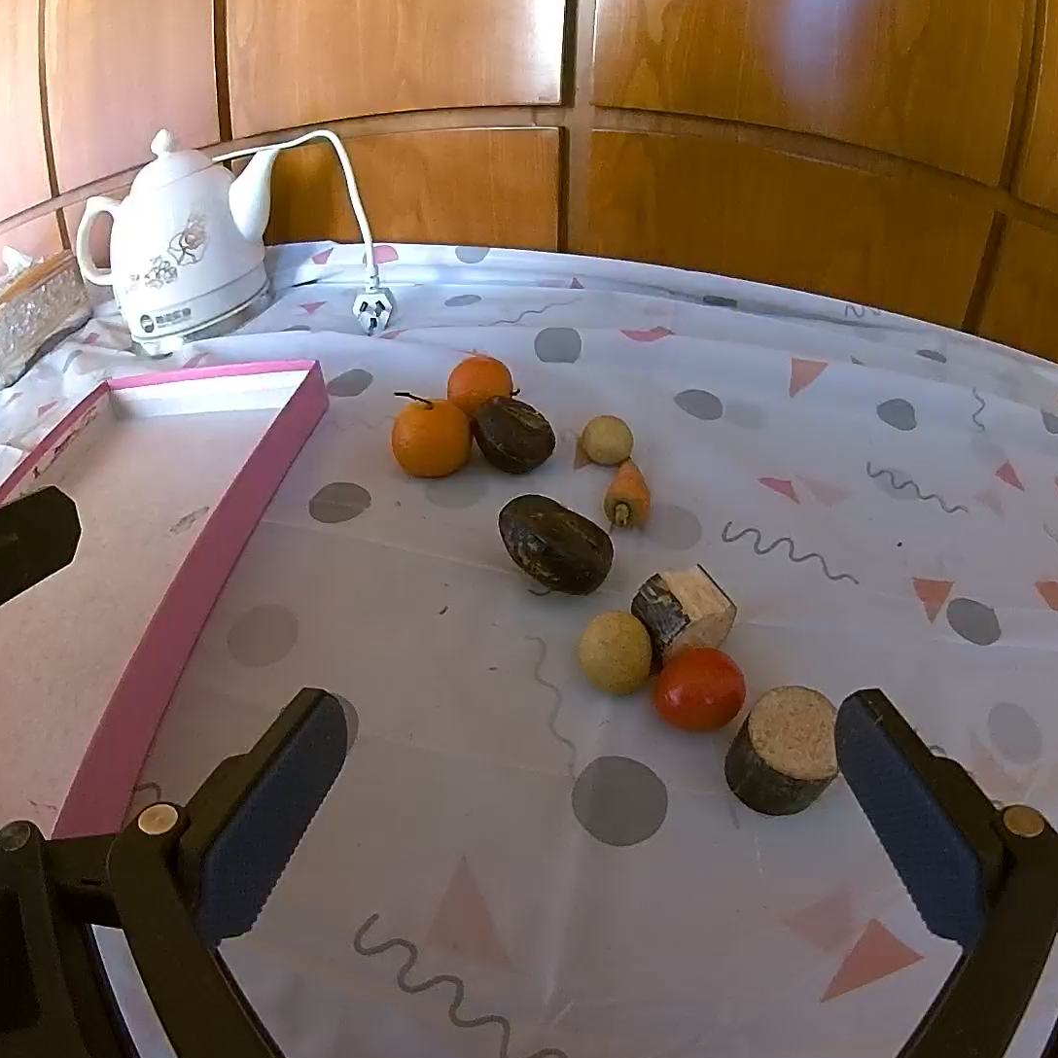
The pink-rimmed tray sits 8 inches from the camera.
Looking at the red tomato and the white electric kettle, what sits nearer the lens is the red tomato.
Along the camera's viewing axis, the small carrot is 10 inches out.
